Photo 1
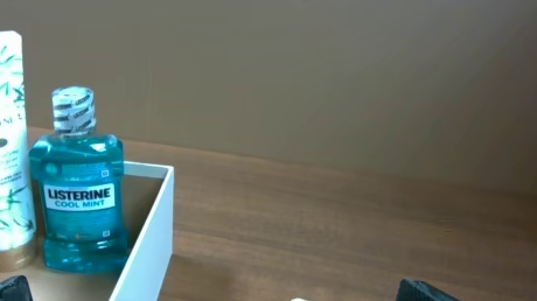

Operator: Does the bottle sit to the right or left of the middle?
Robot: left
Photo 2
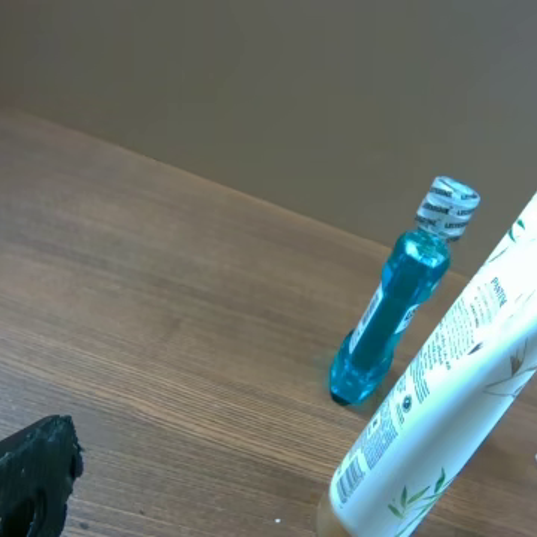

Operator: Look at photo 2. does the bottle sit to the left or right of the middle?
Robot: right
